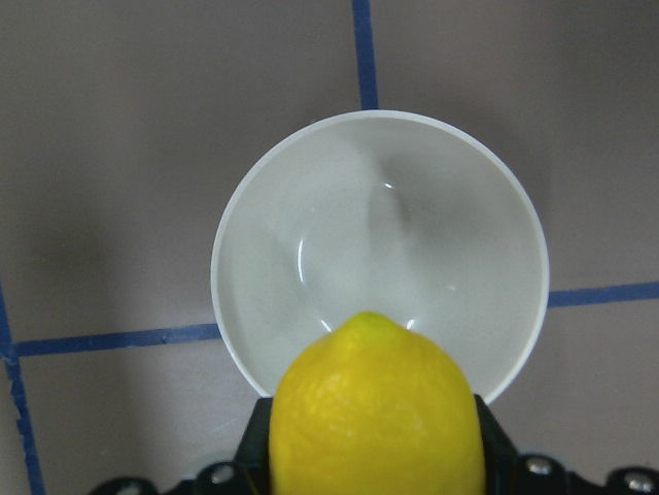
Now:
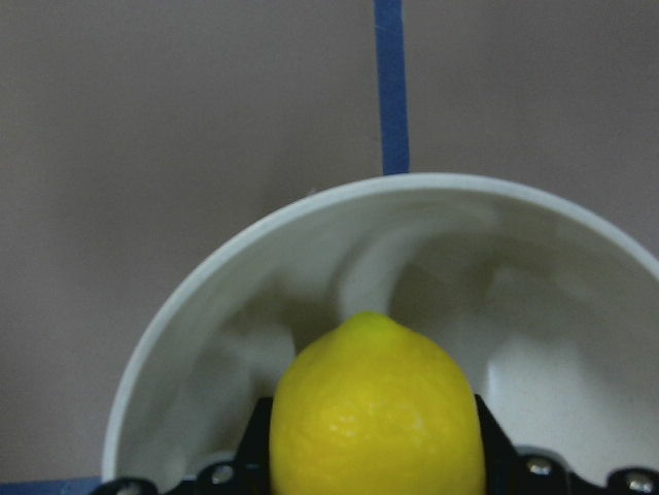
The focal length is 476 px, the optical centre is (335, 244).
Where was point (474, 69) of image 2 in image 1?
[418, 54]
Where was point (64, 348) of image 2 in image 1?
[164, 240]
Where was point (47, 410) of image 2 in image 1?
[154, 281]
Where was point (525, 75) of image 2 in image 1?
[451, 56]
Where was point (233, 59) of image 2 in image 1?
[266, 53]
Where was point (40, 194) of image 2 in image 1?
[148, 142]
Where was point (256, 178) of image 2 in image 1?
[282, 128]
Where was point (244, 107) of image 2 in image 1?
[274, 83]
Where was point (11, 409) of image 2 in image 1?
[131, 281]
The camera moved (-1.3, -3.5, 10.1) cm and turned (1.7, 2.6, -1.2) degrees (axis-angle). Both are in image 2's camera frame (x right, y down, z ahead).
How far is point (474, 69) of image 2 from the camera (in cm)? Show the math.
Match in image 1: (418, 54)
Lens distortion: small
With the camera's turn undone = (418, 54) rotated by (-1.7, -2.6, 1.2) degrees = (399, 73)
Shift in x = 399 - 474 = -75 px
Pixels from centre = 399 - 335 = 64 px
Depth = (focal length × move right - pixels from centre × move ahead) / shift = (476 × (-1.3) - 64 × 10.1) / (-75) = (-618.8 - 646.4) / (-75) = -1265.2 / (-75) = 16.9 cm
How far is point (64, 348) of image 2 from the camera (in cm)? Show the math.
Match in image 1: (164, 240)
Lens distortion: small
With the camera's turn undone = (164, 240) rotated by (-1.7, -2.6, 1.2) degrees = (139, 250)
Shift in y = 250 - 348 = -98 px
Pixels from centre = 250 - 244 = 6 px
Depth = (focal length × move down - pixels from centre × move ahead) / shift = (476 × (-3.5) - 6 × 10.1) / (-98) = (-1666 - 60.6) / (-98) = -1726.6 / (-98) = 17.6 cm
